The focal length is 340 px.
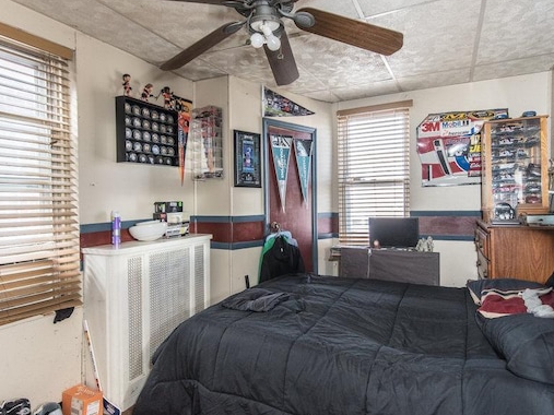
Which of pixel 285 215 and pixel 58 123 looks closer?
pixel 58 123

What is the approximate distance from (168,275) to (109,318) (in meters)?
0.51

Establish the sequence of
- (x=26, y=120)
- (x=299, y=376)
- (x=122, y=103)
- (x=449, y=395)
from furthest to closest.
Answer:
(x=122, y=103), (x=26, y=120), (x=299, y=376), (x=449, y=395)

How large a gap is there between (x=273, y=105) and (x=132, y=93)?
4.60ft

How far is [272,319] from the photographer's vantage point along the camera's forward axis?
193cm

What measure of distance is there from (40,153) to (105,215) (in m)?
0.57

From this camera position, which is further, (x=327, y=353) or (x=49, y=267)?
(x=49, y=267)

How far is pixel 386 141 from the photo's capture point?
3.95m

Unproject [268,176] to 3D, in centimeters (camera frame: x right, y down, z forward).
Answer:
(-9, -32, 359)

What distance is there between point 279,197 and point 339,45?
1.65 metres

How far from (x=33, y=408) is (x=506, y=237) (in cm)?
339

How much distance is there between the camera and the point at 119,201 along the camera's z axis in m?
2.69

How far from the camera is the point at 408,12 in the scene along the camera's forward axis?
215 cm

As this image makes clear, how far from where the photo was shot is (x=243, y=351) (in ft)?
5.71

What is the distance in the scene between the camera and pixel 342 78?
3320 millimetres

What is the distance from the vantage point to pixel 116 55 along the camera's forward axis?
267 cm

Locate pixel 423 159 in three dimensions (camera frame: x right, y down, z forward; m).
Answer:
(1.61, -0.52, 3.72)

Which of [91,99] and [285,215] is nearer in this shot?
[91,99]

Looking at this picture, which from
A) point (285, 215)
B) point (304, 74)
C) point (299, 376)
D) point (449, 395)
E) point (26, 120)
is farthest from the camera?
point (285, 215)

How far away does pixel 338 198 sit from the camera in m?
4.29

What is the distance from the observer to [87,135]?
2.47 metres

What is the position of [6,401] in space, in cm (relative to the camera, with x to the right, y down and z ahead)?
(-153, 110, 199)

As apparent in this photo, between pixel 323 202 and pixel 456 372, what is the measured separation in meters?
2.98
